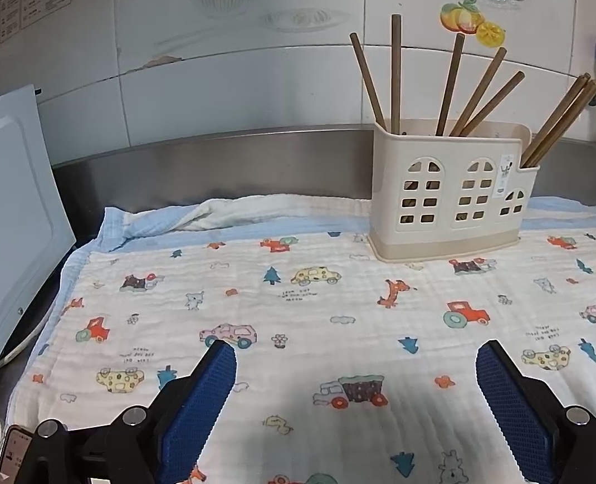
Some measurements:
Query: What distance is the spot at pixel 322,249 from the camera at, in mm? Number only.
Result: 391
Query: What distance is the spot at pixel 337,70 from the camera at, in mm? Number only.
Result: 397
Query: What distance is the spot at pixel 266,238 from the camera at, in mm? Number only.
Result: 420
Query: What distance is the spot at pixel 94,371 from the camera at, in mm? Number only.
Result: 260
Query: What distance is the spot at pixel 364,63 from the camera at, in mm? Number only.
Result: 308
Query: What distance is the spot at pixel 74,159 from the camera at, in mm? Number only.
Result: 451
